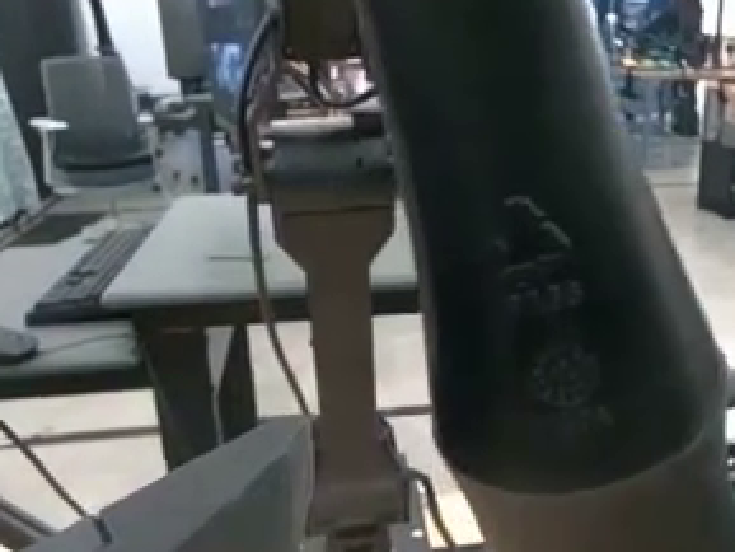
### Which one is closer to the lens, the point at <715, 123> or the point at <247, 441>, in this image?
point at <247, 441>

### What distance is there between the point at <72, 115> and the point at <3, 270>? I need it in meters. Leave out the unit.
4.01

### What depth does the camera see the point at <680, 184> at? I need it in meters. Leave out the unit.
6.14

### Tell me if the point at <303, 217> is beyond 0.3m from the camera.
yes

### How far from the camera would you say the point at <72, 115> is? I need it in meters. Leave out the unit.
5.20

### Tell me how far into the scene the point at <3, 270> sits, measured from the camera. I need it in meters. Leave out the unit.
1.46

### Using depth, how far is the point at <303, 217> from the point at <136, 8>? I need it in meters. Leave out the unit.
5.46

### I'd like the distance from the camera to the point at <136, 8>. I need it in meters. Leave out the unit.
5.51

